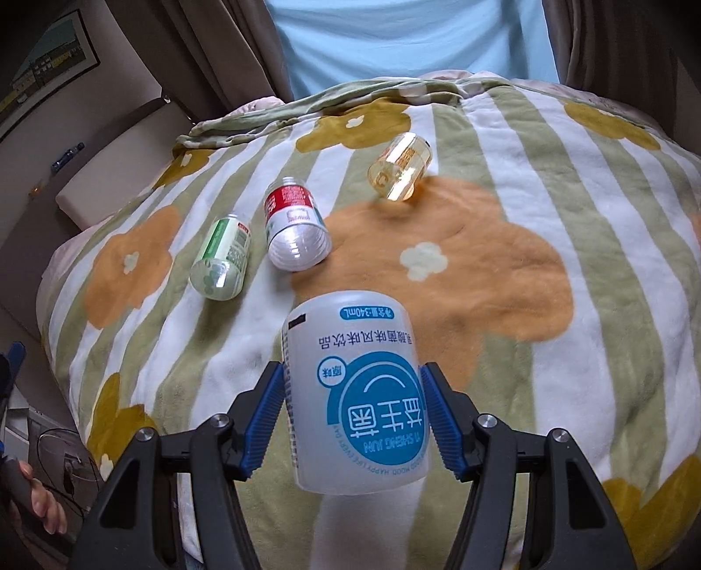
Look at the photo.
**Question:** Which is at less depth: the blue label or the surface at 177,108? Answer 'N/A' if you can't see it.
**Answer:** the blue label

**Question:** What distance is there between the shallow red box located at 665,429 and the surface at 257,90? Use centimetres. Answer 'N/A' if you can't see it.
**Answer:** N/A

**Question:** Give me the range from the camera to the surface at 169,103. Use centimetres.
**Answer:** about 71.4cm

**Question:** Tell me the distance between the surface at 403,286 and the surface at 556,314. Use centimetres.
**Answer:** about 13.2cm

